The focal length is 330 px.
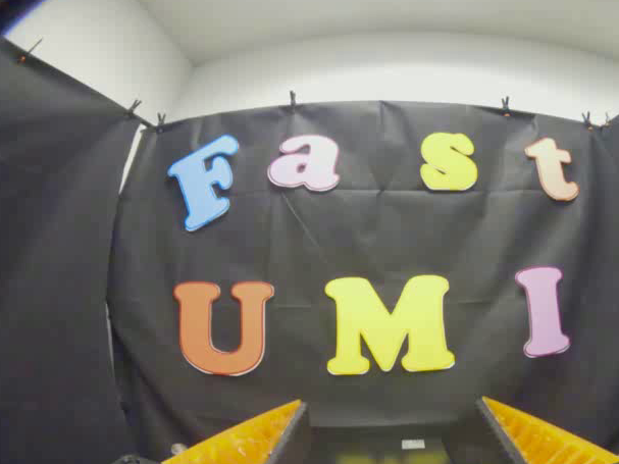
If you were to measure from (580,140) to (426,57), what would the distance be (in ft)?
3.217

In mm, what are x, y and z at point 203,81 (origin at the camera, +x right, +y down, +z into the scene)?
(-765, -1142, 1853)

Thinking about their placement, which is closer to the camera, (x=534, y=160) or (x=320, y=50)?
(x=534, y=160)

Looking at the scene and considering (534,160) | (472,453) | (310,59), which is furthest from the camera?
(310,59)

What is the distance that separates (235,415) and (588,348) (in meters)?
1.071

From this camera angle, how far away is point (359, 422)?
27.94 inches

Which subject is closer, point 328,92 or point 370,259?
point 370,259

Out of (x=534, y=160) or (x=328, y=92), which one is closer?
(x=534, y=160)

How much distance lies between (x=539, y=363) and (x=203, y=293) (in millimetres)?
998

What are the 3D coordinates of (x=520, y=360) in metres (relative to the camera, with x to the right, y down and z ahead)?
(0.557, 0.392, 0.683)

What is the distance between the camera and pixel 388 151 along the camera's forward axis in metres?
1.018

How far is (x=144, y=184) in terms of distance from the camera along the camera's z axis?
109.3 centimetres

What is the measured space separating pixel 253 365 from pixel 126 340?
447 millimetres

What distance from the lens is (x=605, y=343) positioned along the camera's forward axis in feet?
2.058

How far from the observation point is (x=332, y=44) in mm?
1695

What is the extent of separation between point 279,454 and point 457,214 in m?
0.939

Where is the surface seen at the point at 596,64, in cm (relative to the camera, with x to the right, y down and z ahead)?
(171.5, -144.4, 124.6)

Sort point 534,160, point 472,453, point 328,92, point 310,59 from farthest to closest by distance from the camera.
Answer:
point 310,59, point 328,92, point 534,160, point 472,453

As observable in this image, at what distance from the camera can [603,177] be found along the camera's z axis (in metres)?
0.827

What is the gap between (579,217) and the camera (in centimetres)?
79.0

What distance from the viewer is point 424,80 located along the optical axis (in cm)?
139.6

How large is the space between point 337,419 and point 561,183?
1.113 meters

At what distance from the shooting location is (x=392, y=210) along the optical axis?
941 millimetres
